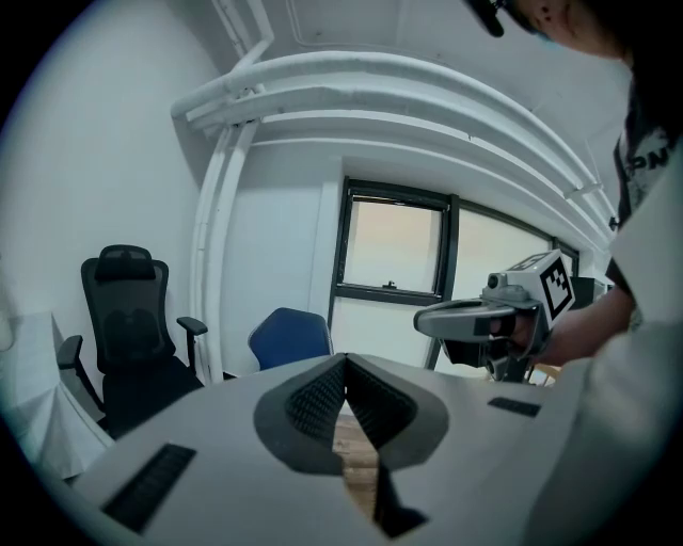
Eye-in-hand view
spatial distance the blue chair at 290,335 to pixel 307,210 = 64.3 cm
true distance pixel 444,241 to pixel 421,263 = 22.1 cm
the blue chair at 290,335 observed depth = 67.7 cm
range offset pixel 421,263 behind pixel 217,334 = 29.0 cm
pixel 401,379 depth from viewpoint = 6.7 cm
